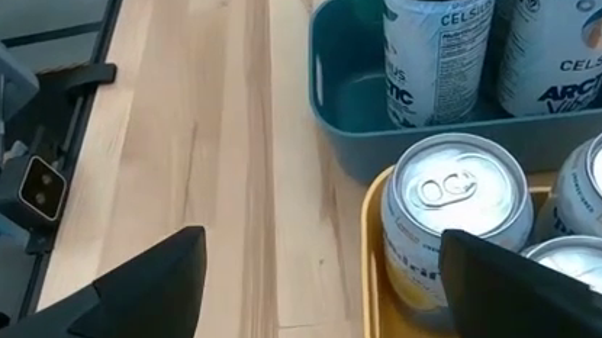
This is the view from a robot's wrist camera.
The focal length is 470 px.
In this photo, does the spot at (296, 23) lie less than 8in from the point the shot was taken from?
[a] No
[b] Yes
a
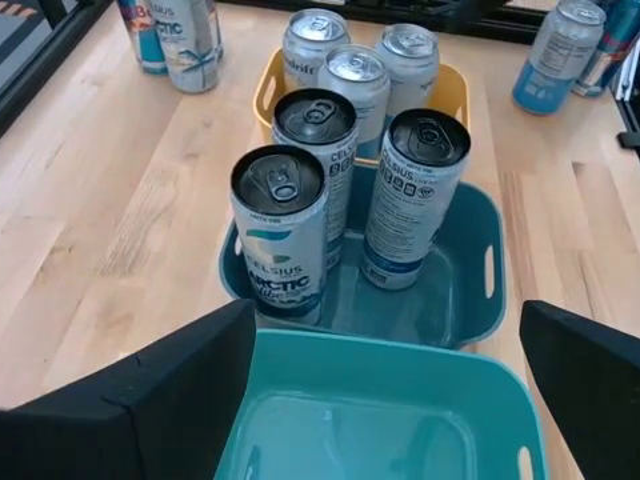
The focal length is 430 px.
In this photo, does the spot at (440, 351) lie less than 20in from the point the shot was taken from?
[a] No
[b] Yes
b
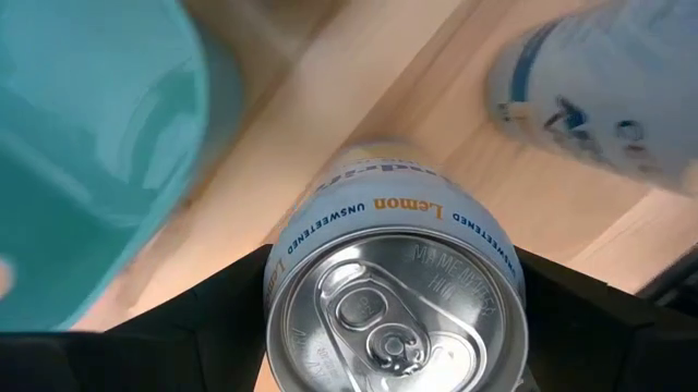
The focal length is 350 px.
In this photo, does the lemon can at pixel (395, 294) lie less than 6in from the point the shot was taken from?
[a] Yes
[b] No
a
